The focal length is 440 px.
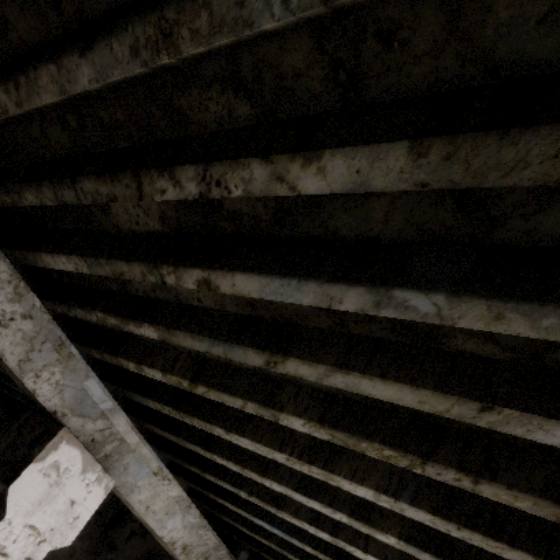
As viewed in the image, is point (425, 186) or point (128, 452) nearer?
point (425, 186)

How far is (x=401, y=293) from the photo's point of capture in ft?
5.08

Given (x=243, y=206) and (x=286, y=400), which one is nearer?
(x=243, y=206)

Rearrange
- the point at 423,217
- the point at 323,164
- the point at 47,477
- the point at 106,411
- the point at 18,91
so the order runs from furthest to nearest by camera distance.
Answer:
the point at 106,411 → the point at 47,477 → the point at 18,91 → the point at 423,217 → the point at 323,164

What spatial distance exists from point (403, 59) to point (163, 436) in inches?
156

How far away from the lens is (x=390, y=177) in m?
1.27

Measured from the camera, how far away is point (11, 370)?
3092 mm

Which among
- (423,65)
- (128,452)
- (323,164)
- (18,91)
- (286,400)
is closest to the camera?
(423,65)

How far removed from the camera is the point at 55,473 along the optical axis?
334cm

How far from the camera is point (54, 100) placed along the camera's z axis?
176cm

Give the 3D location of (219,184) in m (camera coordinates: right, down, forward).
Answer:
(-0.23, -0.36, 1.60)

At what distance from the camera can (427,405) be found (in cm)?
190

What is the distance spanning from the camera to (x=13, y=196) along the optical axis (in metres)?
2.51

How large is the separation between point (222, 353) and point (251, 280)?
0.75 m

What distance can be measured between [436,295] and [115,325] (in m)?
2.29

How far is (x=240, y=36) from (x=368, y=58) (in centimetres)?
37

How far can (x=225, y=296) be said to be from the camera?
94.6 inches

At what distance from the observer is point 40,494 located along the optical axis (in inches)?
128

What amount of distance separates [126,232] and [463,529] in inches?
92.6

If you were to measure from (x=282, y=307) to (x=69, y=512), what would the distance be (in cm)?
272

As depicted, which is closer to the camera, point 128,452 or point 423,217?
point 423,217

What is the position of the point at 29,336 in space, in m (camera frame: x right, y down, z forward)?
(-1.86, 0.41, 3.08)

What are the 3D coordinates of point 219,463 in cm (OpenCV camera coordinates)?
(-54, 155, 387)
